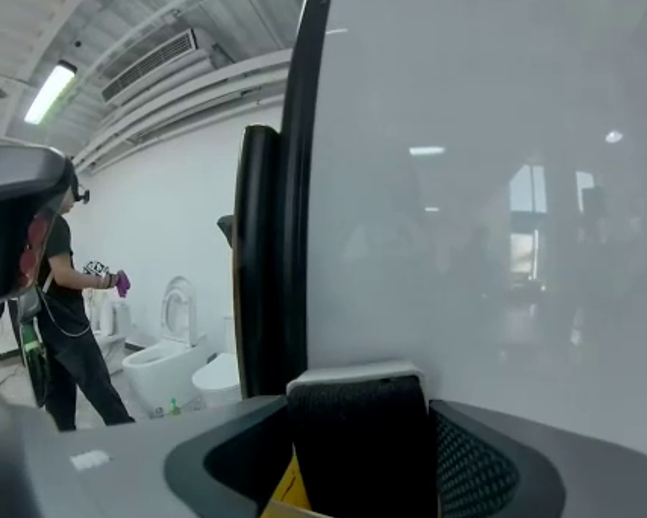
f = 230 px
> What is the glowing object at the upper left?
A ceiling light
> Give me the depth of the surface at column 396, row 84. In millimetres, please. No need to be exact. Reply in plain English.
That's 107 mm.
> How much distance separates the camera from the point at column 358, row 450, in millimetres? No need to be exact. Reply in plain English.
Looks like 64 mm.
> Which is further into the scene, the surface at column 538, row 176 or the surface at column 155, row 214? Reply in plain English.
The surface at column 155, row 214 is the farther one.
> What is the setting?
It is an indoor room with white walls and several toilets on display or set up along one side.
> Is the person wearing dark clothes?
Yes, the person is wearing a dark top and dark trousers.
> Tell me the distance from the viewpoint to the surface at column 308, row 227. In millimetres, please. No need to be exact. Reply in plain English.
Roughly 120 mm from the viewpoint.
